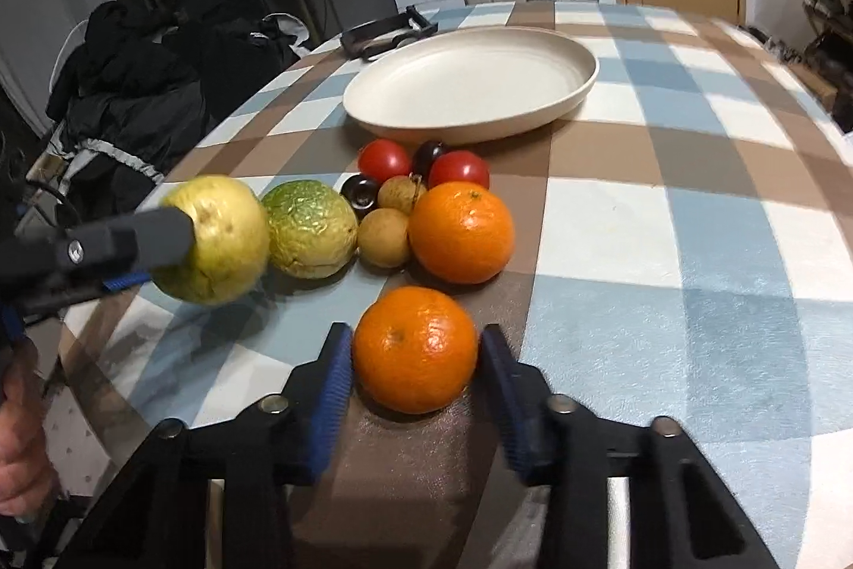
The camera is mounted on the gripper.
To fit around the orange located at <415, 341>, the fingers should spread 4.2 cm.
The z-distance from the camera to the tomato located at <455, 166> is 18.3 cm.
When the cream plate located at <468, 86> and the orange located at <415, 341> are compared by distance to the camera, the closer is the orange.
